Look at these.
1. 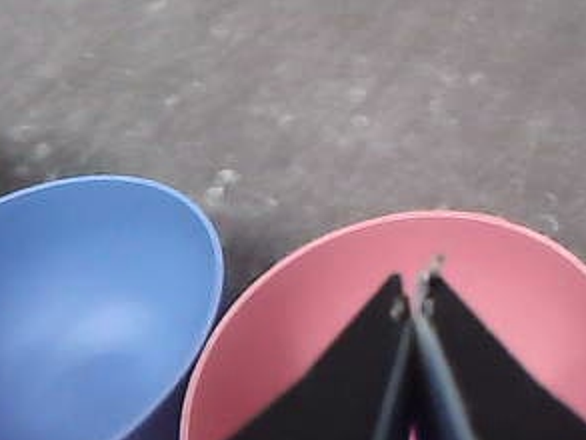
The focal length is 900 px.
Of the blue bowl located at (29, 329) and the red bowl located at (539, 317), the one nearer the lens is the red bowl.
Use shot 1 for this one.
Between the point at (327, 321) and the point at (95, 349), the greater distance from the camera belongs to the point at (95, 349).
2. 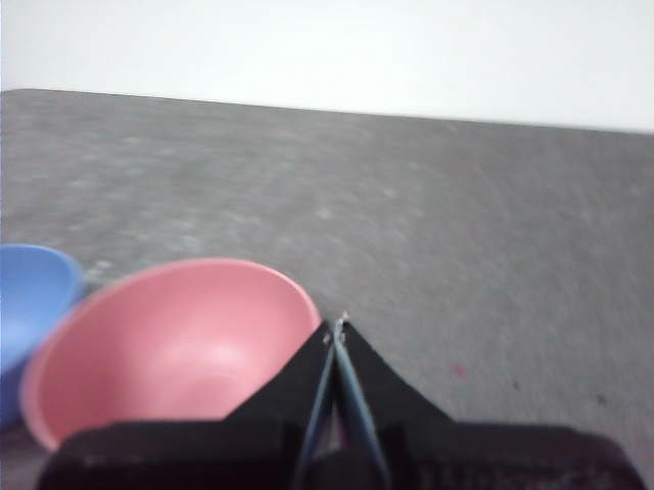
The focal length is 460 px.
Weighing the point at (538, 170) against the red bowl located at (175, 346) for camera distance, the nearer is the red bowl located at (175, 346).
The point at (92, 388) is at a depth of 10.5in.
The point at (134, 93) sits 34.4in from the camera.
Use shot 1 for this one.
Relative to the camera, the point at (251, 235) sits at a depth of 18.2in.
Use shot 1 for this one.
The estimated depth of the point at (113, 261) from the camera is 16.9in.
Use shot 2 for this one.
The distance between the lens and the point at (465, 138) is 26.5in.
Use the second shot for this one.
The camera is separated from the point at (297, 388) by 3.5in.
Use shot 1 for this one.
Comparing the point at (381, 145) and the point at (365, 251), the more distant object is the point at (381, 145).
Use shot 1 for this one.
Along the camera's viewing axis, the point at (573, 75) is 19.1in out.
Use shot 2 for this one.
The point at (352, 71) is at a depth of 29.6in.
